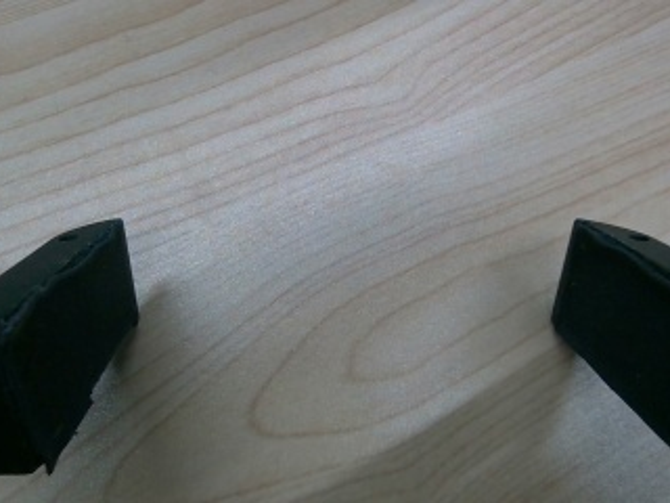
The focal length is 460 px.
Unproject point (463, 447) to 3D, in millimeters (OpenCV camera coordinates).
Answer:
(26, 40, 94)

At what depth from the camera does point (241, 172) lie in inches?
4.56

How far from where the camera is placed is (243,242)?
0.109 meters

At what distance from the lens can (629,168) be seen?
12.2 cm

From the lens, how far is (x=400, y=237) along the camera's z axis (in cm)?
11.1

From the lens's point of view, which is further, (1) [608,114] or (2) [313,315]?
(1) [608,114]

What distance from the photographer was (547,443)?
0.096m

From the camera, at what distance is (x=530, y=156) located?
0.401ft

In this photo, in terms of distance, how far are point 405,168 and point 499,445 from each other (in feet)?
0.222

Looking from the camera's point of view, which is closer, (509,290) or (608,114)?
(509,290)

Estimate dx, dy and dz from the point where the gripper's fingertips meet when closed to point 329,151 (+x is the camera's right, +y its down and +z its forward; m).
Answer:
(-0.006, -0.028, 0.007)

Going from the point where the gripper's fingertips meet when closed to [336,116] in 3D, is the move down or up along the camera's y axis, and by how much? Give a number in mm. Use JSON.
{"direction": "up", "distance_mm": 39}

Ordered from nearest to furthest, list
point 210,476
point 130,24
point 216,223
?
point 210,476, point 216,223, point 130,24

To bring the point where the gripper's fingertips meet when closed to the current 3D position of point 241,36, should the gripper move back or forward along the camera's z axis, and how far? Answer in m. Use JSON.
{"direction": "forward", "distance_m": 0.021}

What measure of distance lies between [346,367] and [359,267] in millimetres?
23

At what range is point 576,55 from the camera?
5.37 inches

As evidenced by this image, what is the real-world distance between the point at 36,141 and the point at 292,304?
82 millimetres

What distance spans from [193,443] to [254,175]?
6.4 cm

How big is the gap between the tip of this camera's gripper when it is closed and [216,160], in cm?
4.4

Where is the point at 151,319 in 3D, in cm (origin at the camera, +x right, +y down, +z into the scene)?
(-4.1, 1.5, 10.1)

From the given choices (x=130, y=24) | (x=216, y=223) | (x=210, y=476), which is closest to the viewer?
(x=210, y=476)

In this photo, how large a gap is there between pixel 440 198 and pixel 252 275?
0.051 metres

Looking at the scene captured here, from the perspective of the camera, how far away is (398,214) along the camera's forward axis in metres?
0.113

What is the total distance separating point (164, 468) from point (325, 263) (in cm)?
5.5

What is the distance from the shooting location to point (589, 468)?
0.309 ft

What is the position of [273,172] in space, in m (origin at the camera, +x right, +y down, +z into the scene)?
(-0.016, -0.020, 0.116)
